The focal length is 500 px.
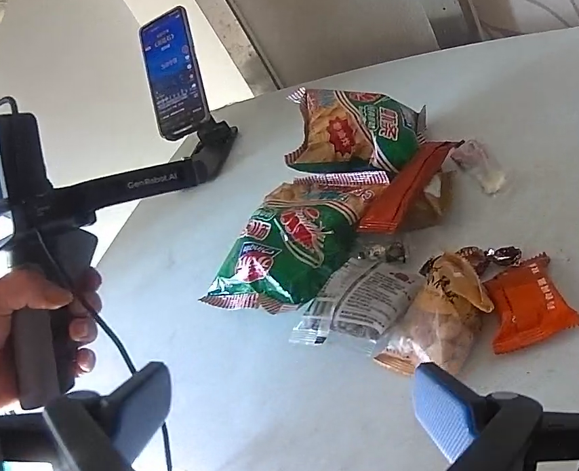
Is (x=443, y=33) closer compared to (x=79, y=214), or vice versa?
(x=79, y=214)

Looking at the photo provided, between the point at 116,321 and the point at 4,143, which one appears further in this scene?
the point at 116,321

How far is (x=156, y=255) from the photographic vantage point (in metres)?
0.550

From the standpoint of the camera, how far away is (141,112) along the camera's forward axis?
0.890 meters

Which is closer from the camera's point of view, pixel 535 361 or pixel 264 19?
pixel 535 361

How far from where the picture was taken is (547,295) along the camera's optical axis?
26.3cm

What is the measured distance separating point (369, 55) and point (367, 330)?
53.8 centimetres

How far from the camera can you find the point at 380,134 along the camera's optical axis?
397 mm

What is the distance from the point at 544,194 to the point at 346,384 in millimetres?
203

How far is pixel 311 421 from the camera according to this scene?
0.306 meters

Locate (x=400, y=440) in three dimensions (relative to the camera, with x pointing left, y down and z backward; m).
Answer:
(-0.064, 0.118, -0.267)

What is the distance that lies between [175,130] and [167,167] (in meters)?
0.323

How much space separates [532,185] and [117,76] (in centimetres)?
74.2

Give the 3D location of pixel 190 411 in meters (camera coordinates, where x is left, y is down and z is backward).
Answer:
(0.075, 0.133, -0.359)

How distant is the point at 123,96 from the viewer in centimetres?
85.6

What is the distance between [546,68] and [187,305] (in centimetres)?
43.4

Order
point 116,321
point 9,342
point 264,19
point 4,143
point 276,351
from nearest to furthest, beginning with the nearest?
point 4,143 < point 9,342 < point 276,351 < point 116,321 < point 264,19

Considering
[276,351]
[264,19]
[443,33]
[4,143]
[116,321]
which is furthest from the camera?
[264,19]

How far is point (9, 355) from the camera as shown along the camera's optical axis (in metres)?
0.284

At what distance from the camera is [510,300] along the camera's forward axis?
271mm

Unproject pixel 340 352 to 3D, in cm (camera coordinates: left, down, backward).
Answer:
(-3.4, 8.0, -33.6)

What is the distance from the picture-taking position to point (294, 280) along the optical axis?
13.49 inches

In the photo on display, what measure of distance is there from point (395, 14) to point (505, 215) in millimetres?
418
